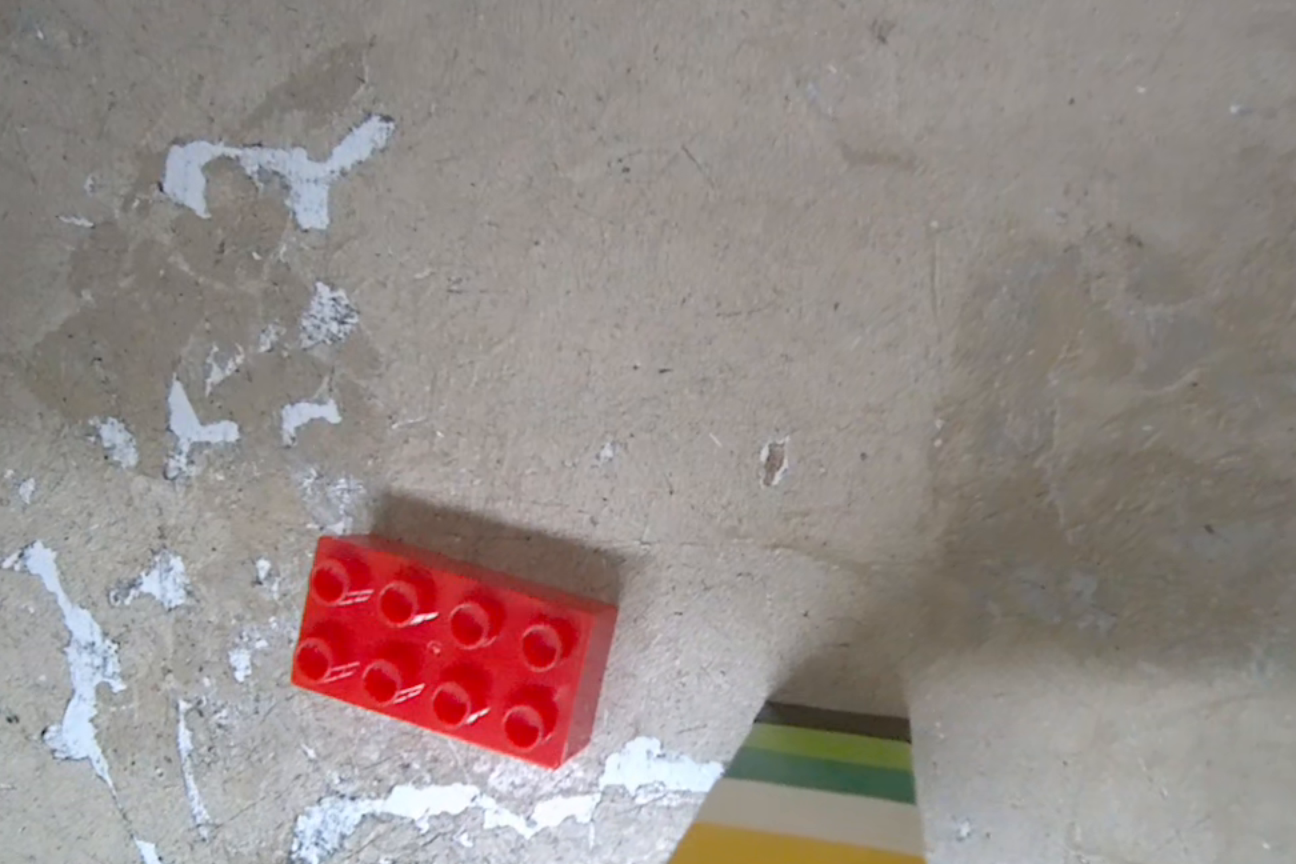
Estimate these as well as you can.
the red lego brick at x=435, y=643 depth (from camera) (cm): 19.2
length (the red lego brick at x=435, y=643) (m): 0.067
